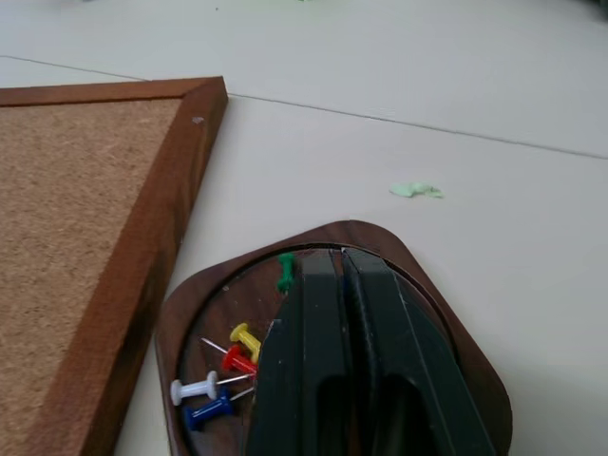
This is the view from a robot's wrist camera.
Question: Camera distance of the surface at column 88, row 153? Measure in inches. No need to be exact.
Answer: 7

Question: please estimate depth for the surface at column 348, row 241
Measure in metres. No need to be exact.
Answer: 0.14

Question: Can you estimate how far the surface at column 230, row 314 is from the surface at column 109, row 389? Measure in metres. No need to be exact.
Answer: 0.04

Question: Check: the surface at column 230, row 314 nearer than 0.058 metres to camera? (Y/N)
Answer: N.

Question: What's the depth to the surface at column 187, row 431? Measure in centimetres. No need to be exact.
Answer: 10

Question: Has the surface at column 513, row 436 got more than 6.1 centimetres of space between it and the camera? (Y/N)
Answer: Y.

